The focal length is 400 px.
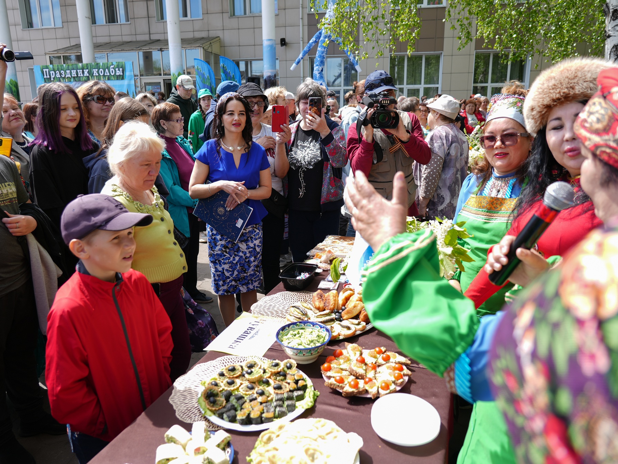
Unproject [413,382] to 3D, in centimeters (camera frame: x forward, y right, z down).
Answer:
(177, 46, 67)

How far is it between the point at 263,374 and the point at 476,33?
17258 millimetres

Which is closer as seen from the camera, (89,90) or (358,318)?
(358,318)

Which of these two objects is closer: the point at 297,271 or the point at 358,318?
the point at 358,318

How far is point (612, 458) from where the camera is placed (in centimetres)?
40

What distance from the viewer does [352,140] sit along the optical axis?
3755mm

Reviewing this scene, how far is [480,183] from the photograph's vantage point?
7.43ft

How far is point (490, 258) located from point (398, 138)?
8.07 ft

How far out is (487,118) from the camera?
2305mm

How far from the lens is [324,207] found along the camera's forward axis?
4.11 meters

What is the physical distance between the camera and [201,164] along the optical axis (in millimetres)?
3383

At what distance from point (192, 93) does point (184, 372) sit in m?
6.36

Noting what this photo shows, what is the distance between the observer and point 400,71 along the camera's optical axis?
1683cm

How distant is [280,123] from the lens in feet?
12.5

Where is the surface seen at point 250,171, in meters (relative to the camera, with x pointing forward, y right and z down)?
(3.47, -0.51, -0.53)

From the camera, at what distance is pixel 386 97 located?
3.29 m

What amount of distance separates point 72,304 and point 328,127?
9.48 ft

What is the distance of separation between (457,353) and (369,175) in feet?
9.78

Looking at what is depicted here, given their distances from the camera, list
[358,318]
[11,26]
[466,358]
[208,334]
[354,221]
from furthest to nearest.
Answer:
[11,26]
[208,334]
[358,318]
[354,221]
[466,358]

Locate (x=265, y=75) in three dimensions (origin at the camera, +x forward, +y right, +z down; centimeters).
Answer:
(1193, -130, -470)

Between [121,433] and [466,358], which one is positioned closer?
[466,358]

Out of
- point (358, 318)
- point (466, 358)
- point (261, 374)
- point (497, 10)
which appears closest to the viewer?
point (466, 358)

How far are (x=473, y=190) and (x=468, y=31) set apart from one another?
8.89m
